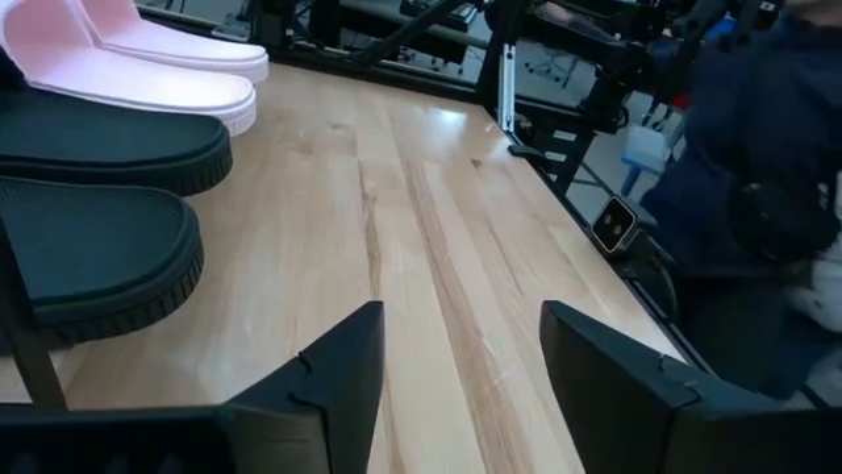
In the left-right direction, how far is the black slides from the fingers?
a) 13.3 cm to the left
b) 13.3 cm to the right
a) 13.3 cm to the left
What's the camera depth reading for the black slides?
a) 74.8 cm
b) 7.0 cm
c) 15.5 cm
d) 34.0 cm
c) 15.5 cm
